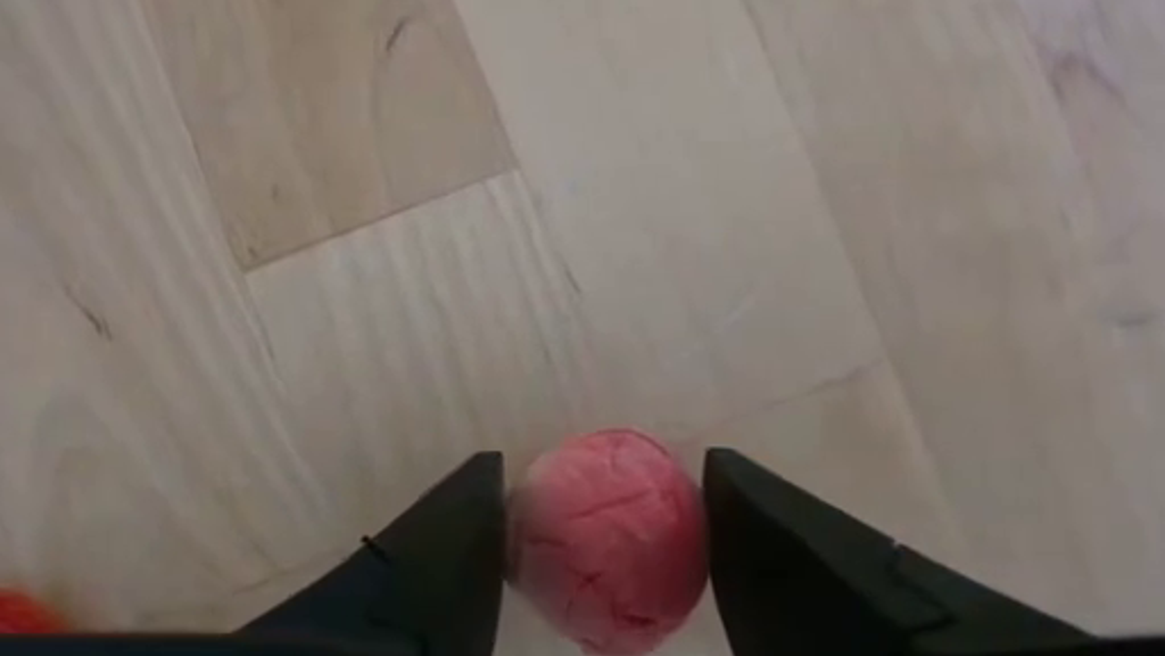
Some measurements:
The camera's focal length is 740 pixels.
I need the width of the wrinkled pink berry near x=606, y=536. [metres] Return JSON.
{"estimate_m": 0.029}
